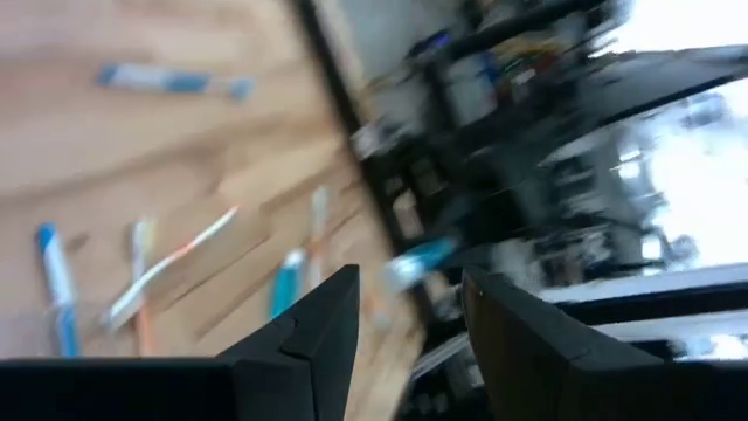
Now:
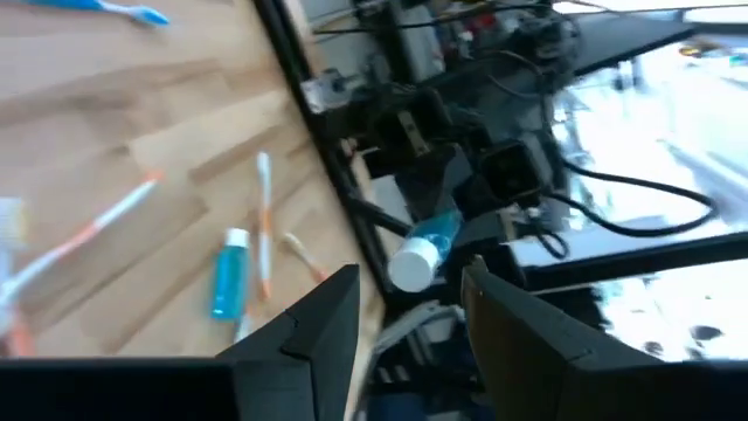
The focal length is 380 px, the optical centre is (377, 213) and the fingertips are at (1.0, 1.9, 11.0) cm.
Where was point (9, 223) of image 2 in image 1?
[144, 237]
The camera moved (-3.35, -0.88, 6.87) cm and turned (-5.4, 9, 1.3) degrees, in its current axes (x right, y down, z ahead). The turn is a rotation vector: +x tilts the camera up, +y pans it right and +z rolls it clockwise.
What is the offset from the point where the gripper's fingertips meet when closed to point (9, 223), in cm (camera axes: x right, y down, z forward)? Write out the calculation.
Match in image 1: (144, 237)
Lens distortion: small
Corrected for the turn = (144, 237) rotated by (5.4, -9, -1.3) degrees = (53, 208)
Shift in x = 53 − 9 = 44 px
Pixels from centre = 53 − 377 = -324 px
Depth = (focal length × move right − pixels from centre × move ahead) / shift = (380 × (-3.35) − (-324) × 6.87) / 44 = (-1273 − (-2225.88)) / 44 = 952.88 / 44 = 21.7 cm
Right of the camera ≈ -21.3 cm
Down from the camera ≈ 0.6 cm
From the fingertips = (right, down, depth) − fingertips = (-21.3, 0.6, 21.7) − (1.0, 1.9, 11.0) = (-22.3, -1.3, 10.7) cm
Would closing now pinch that exact spot? no
